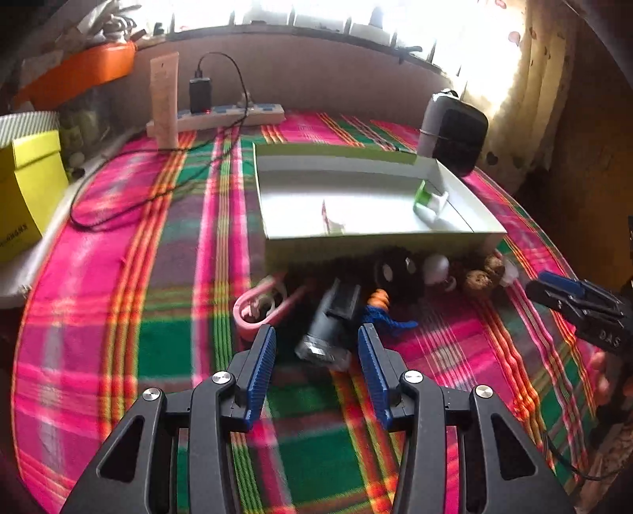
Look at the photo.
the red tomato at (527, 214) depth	Red tomato not visible.
the spot at pixel (317, 405) z distance from camera	0.113 m.
lens-to-black cylinder at (332, 320) distance	0.119 m.
3D distance between the spot at pixel (364, 238) and the spot at pixel (297, 235)	0.044 m.
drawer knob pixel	Not found.
